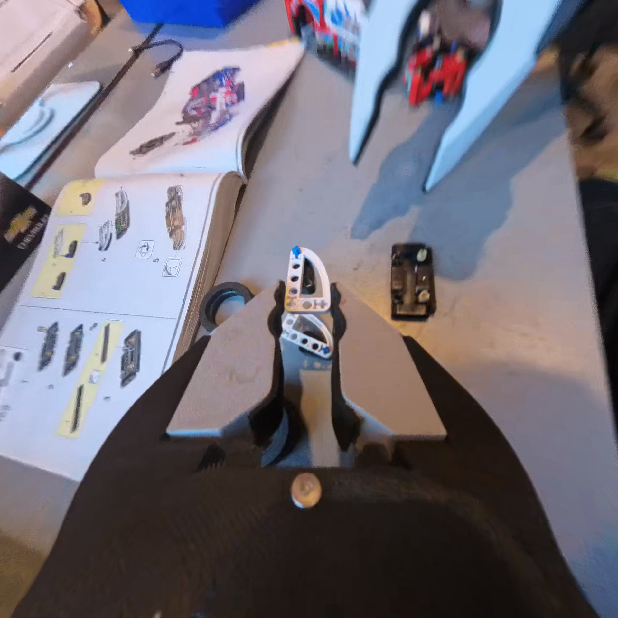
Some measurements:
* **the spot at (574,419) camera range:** 13.7 centimetres
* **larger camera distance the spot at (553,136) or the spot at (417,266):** the spot at (553,136)
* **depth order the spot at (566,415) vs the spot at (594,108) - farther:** the spot at (594,108)
